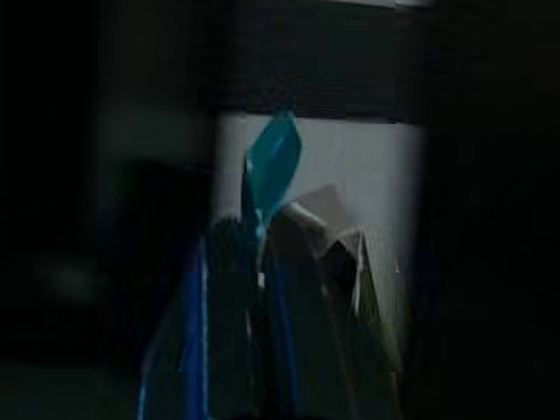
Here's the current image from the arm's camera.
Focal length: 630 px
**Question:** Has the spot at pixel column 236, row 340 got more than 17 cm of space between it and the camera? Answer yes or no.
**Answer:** no

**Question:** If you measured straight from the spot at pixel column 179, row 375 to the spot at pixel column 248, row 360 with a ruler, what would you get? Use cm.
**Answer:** 0.8 cm

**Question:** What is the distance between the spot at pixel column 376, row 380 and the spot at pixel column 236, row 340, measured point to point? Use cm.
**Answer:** 1.6 cm

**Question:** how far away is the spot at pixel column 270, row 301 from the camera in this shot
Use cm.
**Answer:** 8.1 cm

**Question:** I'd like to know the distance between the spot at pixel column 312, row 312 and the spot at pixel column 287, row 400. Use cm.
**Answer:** 1.3 cm

